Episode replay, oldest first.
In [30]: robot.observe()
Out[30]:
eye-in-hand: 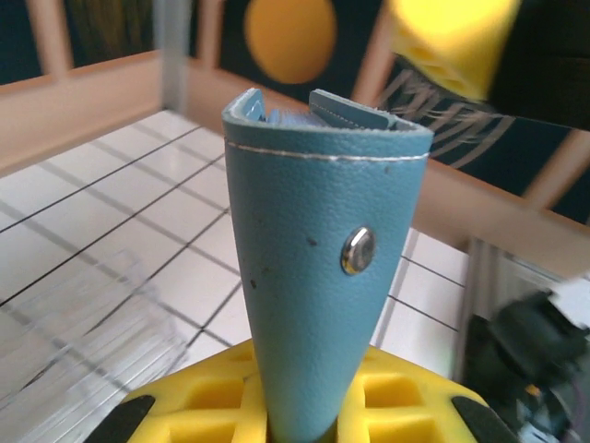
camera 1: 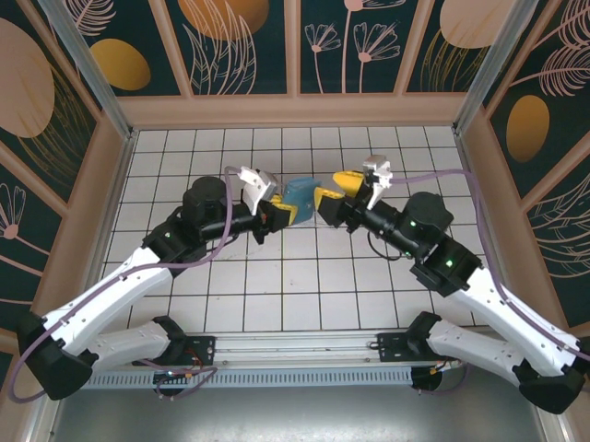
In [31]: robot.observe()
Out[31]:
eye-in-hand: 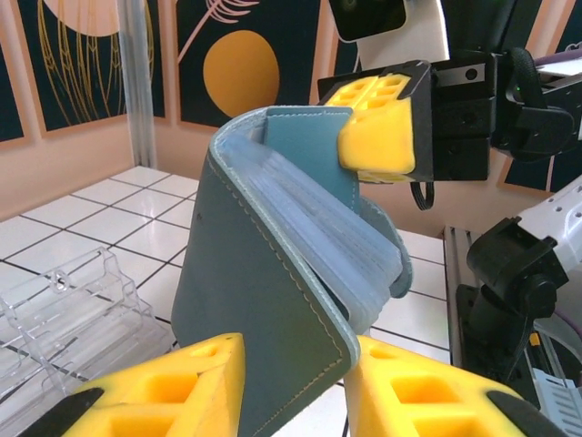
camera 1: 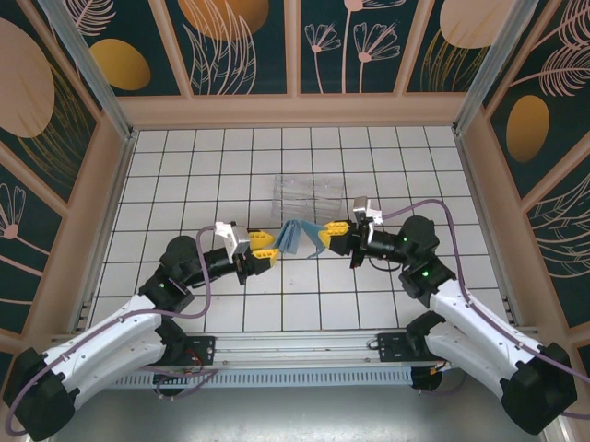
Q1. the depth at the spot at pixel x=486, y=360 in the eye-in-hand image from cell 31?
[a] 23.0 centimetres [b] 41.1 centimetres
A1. b

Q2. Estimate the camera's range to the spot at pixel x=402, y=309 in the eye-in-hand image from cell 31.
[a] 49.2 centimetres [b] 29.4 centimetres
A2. a

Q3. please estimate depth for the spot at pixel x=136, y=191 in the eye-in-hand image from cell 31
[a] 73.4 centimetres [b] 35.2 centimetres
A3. a

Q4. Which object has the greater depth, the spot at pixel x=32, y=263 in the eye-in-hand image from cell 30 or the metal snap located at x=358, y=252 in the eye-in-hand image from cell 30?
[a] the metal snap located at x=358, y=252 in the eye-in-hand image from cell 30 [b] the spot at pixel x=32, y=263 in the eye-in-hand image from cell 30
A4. b

